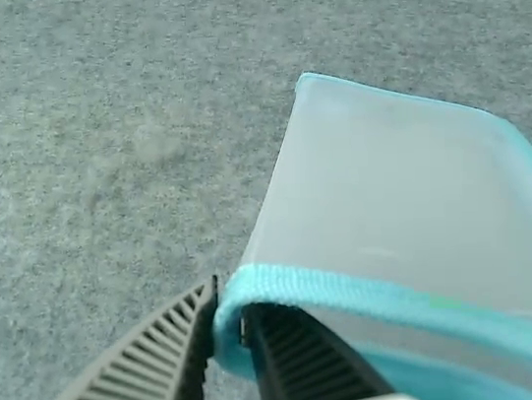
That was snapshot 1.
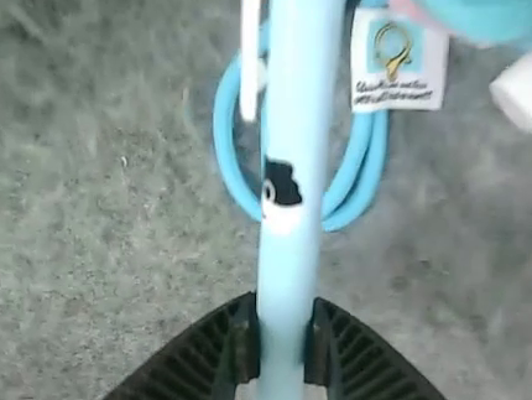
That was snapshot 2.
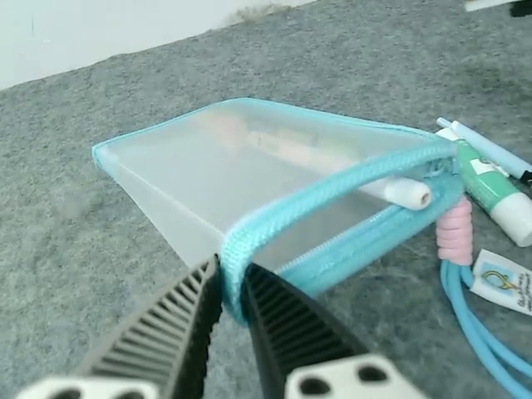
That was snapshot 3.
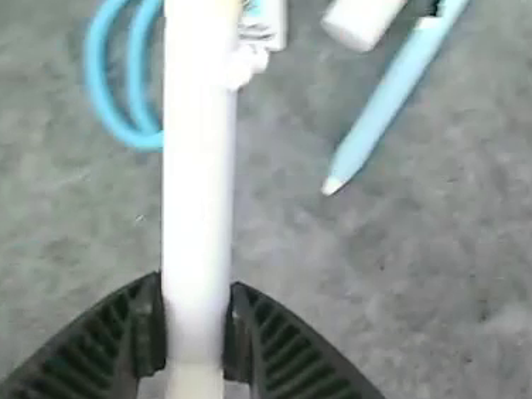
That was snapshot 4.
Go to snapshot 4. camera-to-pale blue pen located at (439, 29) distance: 9.2 in
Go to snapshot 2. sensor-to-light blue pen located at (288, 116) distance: 4.0 in
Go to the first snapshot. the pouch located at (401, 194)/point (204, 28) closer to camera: the pouch located at (401, 194)
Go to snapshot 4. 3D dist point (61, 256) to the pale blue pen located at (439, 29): 6.4 in
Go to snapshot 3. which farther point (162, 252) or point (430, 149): point (162, 252)
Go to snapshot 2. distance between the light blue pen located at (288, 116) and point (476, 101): 3.6 in
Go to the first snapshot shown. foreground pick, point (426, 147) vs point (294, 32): point (426, 147)
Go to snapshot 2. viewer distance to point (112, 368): 7.6 in
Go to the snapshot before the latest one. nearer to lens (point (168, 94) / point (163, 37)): point (168, 94)
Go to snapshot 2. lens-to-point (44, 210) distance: 7.1 in
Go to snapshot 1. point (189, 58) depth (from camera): 11.5 in
